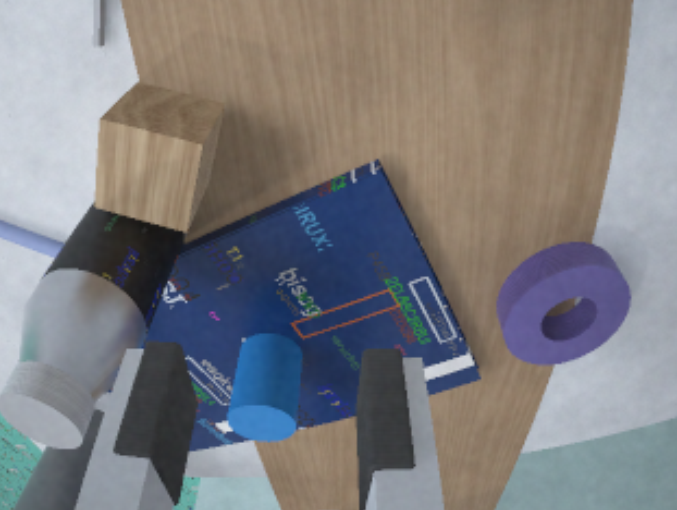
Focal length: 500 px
Find the depth of the book near (312, 295). In mm, please. Just the number. Answer: 244
What's the camera's distance to the spot at (506, 59) in mm? Just the number. Answer: 180
checking depth order, the cube near (157, 155) or the pen near (11, 232) nearer the camera? Answer: cube
